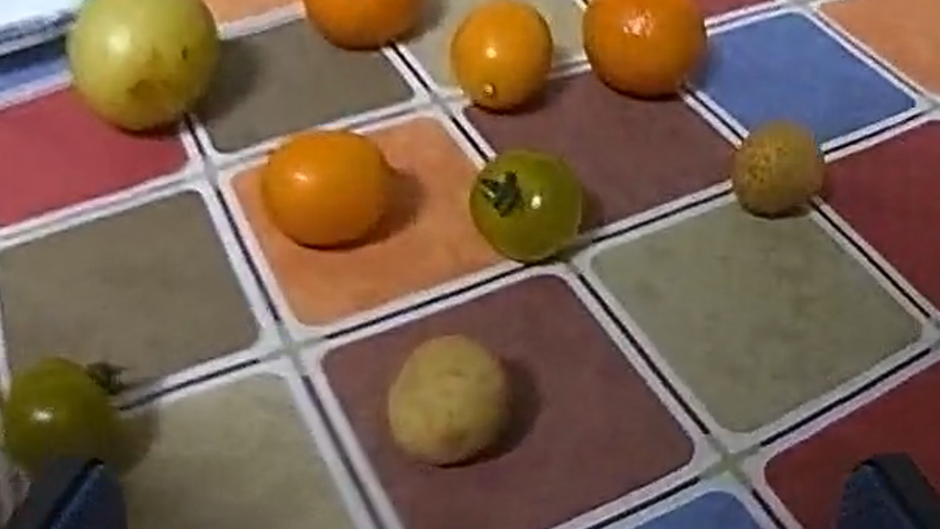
Which is the smaller physical object here, the yellow-green apple seen at (142, 53) or the pale yellow fruit seen at (451, 395)?

The pale yellow fruit

Hey, can you tell me if the green tomato seen at (526, 205) is narrower than 70 mm? Yes or no?

Yes

left or right: which way does the small brownish fruit seen at (775, 167) go to reach the green tomato seen at (526, 205)?

Left

From the camera's view, to reach the small brownish fruit seen at (775, 167), which way must the yellow-green apple seen at (142, 53) travel horizontally?

Right

Versus the pale yellow fruit seen at (451, 395), is the yellow-green apple seen at (142, 53) further right or further left in the image?

Left

